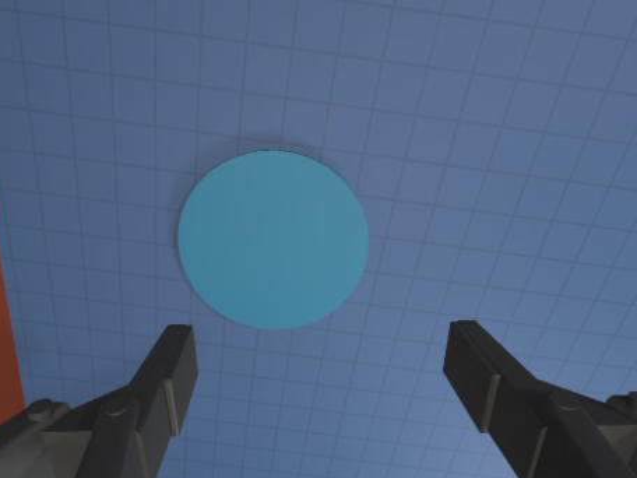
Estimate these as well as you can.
<question>Report the depth value at the coaster at (x=273, y=239).</question>
<answer>21.0 cm</answer>
<question>Project the fingertip-to-spot at (x=630, y=80) vector onto the approach axis: how long is it?</question>
<answer>9.8 cm</answer>
<question>Quick one: lateral offset from the jaws to the coaster at (x=273, y=239)?</question>
<answer>left 1.6 cm</answer>
<question>how much to move the arm left or right and up or down so it lines up with the spot at (x=630, y=80)</question>
<answer>right 14.3 cm; up 7.5 cm</answer>
<question>My fingers need to get to the spot at (x=518, y=37). Left or right, up or down, forward or back, by how much each?</question>
<answer>right 9.1 cm; up 9.1 cm; forward 10.0 cm</answer>
